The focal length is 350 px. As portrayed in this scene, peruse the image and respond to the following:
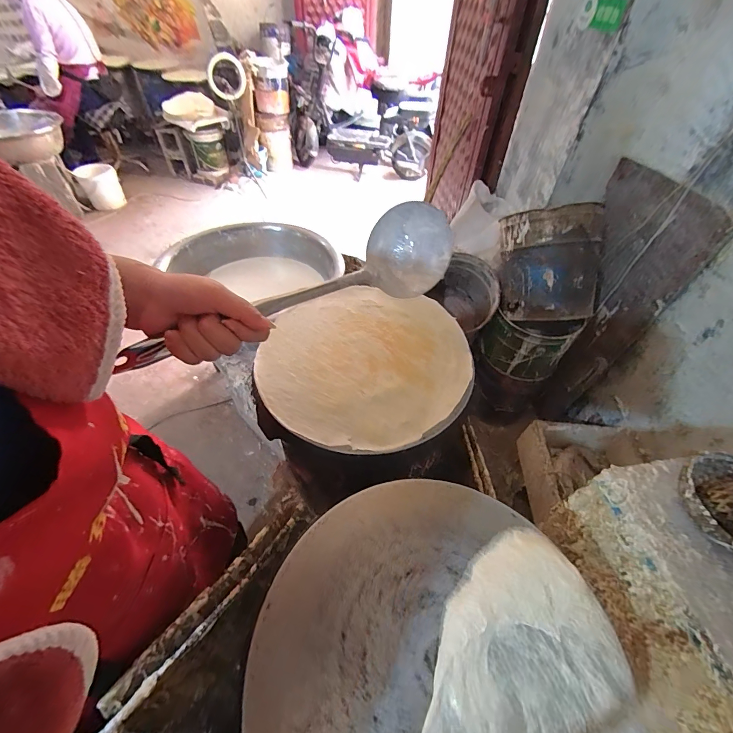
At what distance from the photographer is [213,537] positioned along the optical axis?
671 mm

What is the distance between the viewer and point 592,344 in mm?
1337

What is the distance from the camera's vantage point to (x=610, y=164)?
1.122m

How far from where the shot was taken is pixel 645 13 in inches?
32.32

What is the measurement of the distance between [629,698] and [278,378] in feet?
1.856

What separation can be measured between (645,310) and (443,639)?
1221mm

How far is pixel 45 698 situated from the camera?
0.587 ft

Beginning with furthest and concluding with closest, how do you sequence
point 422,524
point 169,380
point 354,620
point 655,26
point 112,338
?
point 169,380 → point 655,26 → point 422,524 → point 354,620 → point 112,338

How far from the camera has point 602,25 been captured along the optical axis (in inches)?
37.60

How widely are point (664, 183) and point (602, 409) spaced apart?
78.2 centimetres

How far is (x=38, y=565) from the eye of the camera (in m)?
0.211

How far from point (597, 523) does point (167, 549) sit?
0.609 metres

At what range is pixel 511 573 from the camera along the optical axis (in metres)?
0.398

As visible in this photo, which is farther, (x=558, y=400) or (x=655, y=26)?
(x=558, y=400)

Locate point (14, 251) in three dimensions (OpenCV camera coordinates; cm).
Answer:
(-17.8, -5.8, 17.8)

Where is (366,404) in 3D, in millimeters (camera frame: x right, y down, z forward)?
(0, 61, 567)

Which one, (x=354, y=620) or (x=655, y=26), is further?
(x=655, y=26)

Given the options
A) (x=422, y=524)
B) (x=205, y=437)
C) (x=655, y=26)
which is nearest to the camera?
(x=422, y=524)

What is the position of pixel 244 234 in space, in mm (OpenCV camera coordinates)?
(-401, -433, 1157)

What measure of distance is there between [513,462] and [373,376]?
115.2cm

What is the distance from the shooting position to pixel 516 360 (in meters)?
1.254

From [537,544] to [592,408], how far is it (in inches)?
47.17
